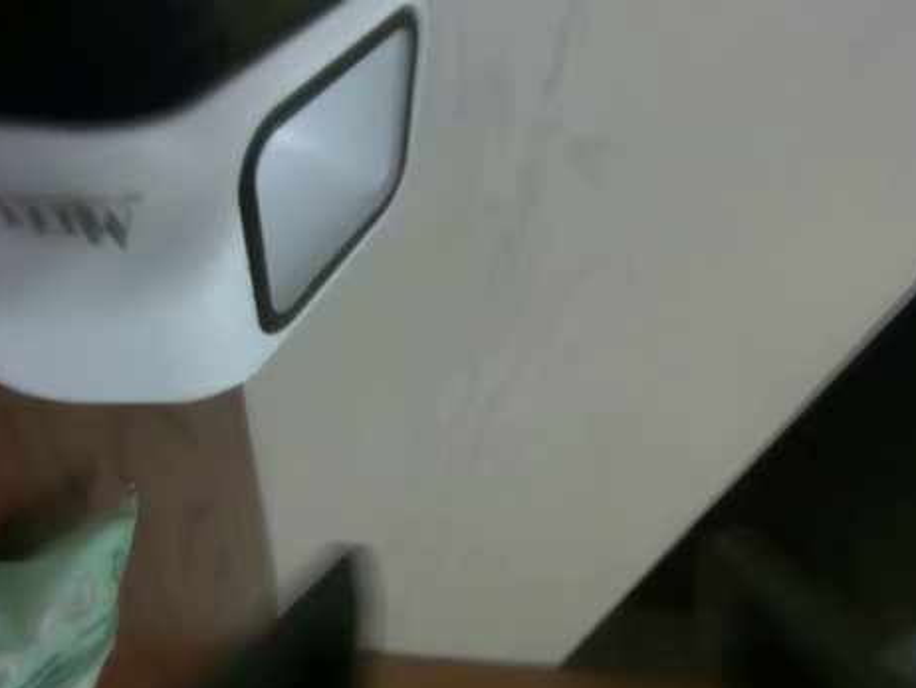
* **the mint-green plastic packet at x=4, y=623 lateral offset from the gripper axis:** 12.8 cm to the left.
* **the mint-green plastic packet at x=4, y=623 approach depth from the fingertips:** 4.2 cm.
